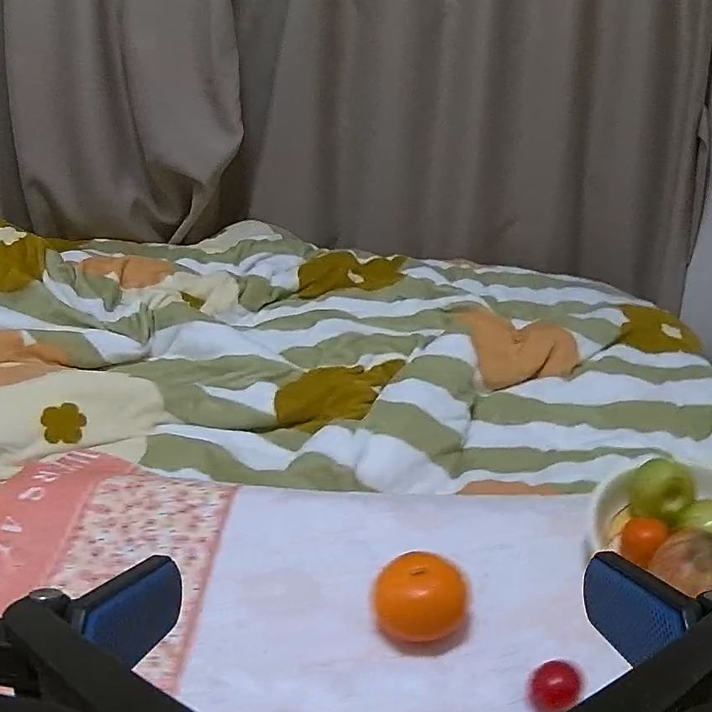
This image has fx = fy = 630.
- Tell me how wide the orange seen at (x=422, y=588) is. No need to be exact. Tell me briefly.
- Around 55 millimetres across.
- If you measured straight from the orange seen at (x=422, y=588) to the tomato seen at (x=641, y=535) with a ruler, what would you get? No need to be exact. Answer in a sentence.
- I get 167 millimetres.
- Which one is closer to the lens, the orange seen at (x=422, y=588) or the bowl seen at (x=614, y=493), in this image? Tell me briefly.
- The orange, I think.
